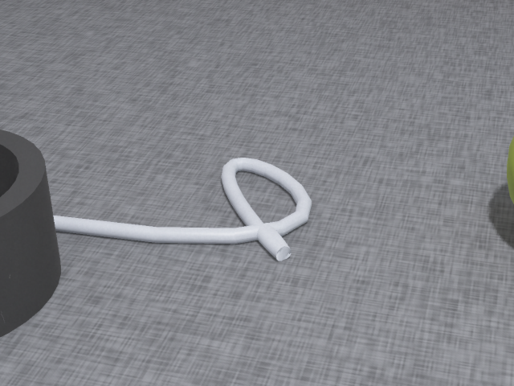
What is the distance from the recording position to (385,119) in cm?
48.9

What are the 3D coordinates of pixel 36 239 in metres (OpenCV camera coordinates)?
(-0.083, 0.017, 0.338)

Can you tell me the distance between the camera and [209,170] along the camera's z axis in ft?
1.45

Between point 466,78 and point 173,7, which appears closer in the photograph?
point 466,78

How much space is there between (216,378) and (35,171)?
10.6 centimetres

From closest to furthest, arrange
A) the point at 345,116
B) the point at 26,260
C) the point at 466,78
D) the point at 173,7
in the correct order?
the point at 26,260
the point at 345,116
the point at 466,78
the point at 173,7

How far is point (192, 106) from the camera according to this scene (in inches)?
20.04

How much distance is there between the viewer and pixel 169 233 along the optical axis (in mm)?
383

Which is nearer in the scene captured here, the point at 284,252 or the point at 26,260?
the point at 26,260

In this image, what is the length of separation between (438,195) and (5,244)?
20.0cm

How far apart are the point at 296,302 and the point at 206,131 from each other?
15.8 centimetres

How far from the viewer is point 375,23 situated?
622mm

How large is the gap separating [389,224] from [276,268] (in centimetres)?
6.0

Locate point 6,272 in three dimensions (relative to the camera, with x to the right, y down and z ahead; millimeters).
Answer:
(-91, 29, 326)

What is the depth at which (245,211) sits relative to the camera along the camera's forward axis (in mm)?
396

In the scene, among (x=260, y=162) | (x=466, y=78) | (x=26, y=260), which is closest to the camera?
(x=26, y=260)

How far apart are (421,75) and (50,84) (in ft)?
0.73

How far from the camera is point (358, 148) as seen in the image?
46.0 cm

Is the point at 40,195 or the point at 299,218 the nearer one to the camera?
the point at 40,195

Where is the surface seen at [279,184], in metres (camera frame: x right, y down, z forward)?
(0.011, -0.004, 0.425)

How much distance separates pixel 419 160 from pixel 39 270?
20.0 centimetres

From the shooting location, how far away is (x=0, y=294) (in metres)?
0.33

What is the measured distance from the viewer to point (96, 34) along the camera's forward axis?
614mm
